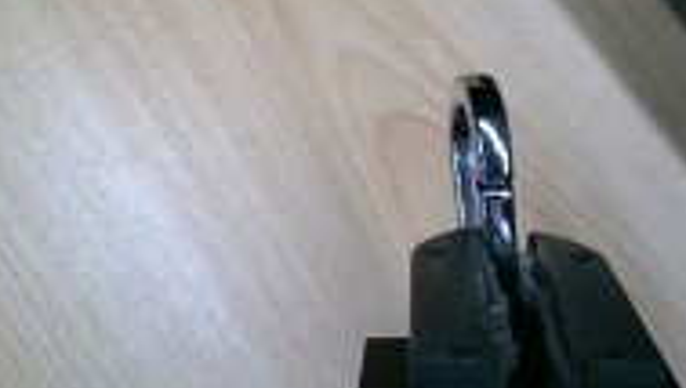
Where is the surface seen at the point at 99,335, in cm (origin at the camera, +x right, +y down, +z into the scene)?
(-4.6, 2.8, 15.7)

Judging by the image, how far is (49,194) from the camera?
0.536ft

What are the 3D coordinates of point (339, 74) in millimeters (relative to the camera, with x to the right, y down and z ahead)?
(0, -23, 156)

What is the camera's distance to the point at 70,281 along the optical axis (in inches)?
6.29

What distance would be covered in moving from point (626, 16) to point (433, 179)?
0.157ft

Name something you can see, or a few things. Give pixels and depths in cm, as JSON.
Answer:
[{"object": "shiny metal clasp", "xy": [480, 143], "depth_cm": 9.6}]

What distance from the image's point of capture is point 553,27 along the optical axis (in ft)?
0.494

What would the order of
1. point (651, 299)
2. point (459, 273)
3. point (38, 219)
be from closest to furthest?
point (459, 273), point (651, 299), point (38, 219)

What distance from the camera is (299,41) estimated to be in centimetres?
15.9

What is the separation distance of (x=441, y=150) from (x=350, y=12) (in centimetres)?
3.3

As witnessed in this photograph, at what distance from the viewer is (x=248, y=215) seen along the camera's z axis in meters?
0.155

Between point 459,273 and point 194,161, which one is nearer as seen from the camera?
point 459,273

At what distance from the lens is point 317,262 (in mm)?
151

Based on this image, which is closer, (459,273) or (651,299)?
(459,273)

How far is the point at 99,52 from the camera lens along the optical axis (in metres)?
0.166

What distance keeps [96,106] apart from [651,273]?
0.112m

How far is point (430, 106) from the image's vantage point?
0.152 meters

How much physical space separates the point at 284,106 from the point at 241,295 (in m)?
0.037
